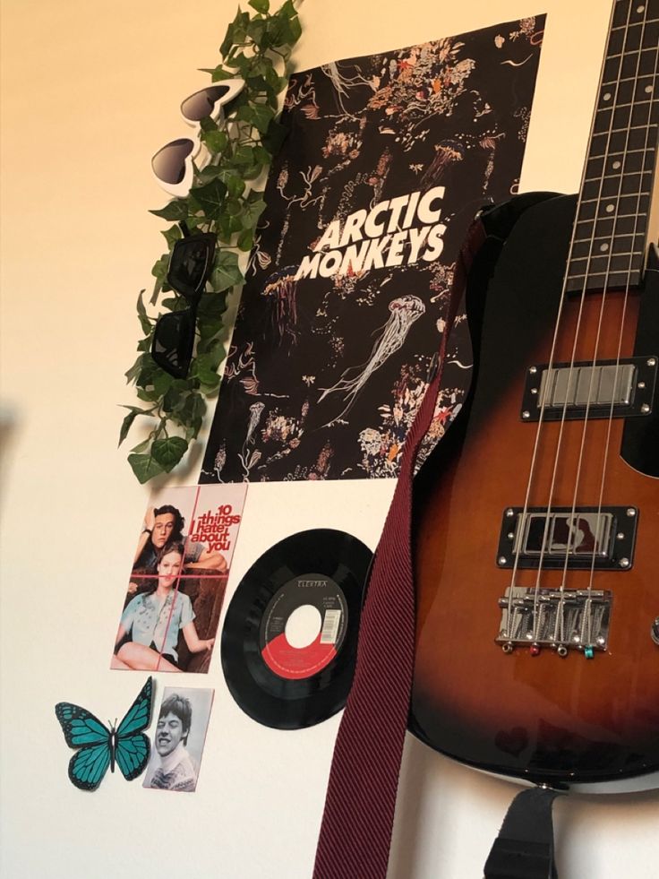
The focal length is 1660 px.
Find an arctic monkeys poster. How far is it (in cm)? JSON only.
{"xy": [369, 253], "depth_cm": 151.4}
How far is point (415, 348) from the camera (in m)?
1.441
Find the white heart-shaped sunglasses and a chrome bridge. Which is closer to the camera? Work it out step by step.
White heart-shaped sunglasses: pixel (189, 147), depth ≈ 162.6 cm
Chrome bridge: pixel (554, 619), depth ≈ 114.0 cm
Depths: 114.0 < 162.6
Closer to the camera: chrome bridge
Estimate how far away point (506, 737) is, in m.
1.119
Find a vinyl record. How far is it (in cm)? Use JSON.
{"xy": [296, 628], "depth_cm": 138.1}
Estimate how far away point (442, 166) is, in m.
1.504
